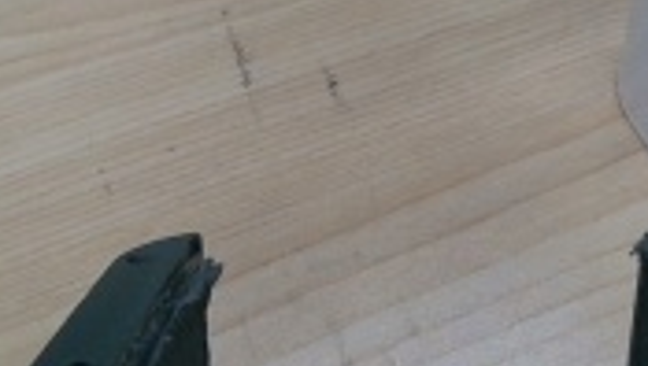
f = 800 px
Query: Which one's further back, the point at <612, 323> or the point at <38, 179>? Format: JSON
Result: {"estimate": "point at <38, 179>"}
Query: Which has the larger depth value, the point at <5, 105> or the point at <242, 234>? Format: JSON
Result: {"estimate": "point at <5, 105>"}
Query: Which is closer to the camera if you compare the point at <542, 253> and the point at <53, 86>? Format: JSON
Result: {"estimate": "point at <542, 253>"}
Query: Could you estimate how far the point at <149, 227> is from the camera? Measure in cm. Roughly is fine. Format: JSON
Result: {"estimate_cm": 20}
